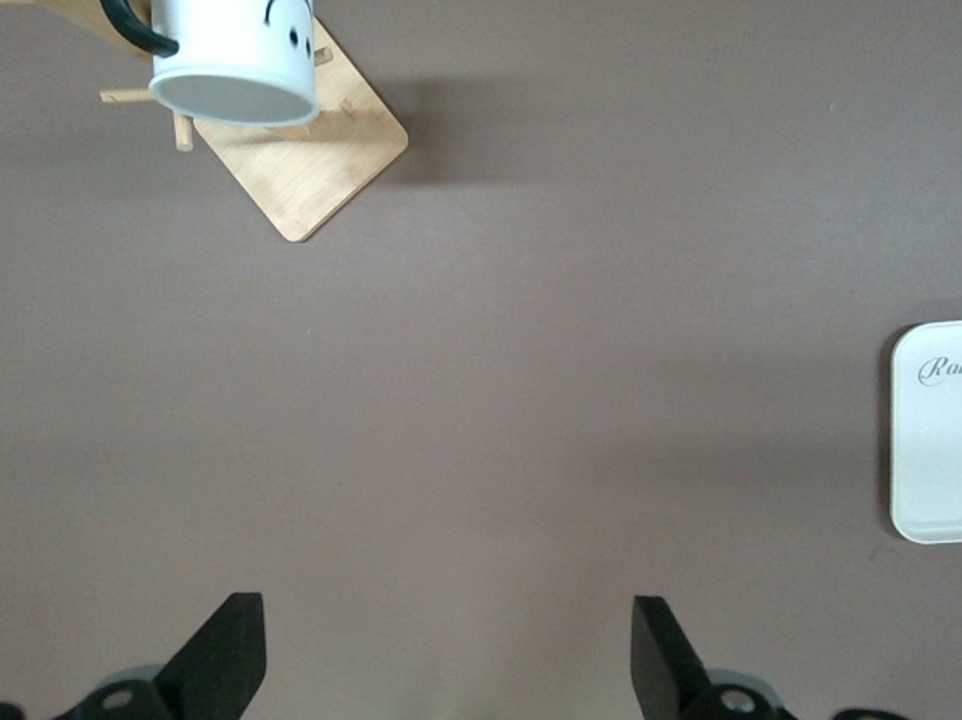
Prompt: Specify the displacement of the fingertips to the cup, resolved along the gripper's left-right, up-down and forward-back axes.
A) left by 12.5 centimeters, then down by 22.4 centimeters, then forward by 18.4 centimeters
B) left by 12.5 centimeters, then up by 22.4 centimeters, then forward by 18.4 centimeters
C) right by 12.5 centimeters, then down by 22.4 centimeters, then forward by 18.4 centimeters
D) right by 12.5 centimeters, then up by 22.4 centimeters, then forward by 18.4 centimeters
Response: B) left by 12.5 centimeters, then up by 22.4 centimeters, then forward by 18.4 centimeters

